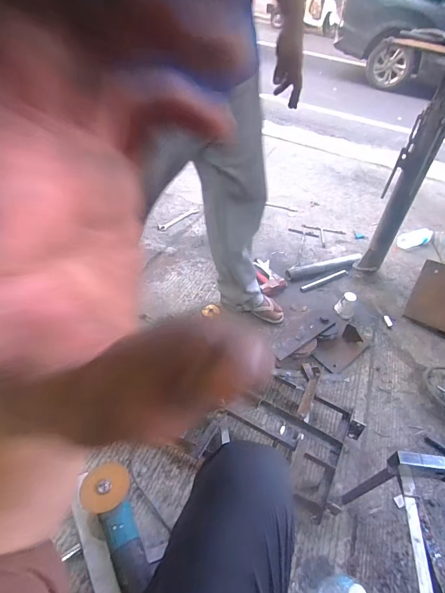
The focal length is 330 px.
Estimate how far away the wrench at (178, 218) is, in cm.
172.3
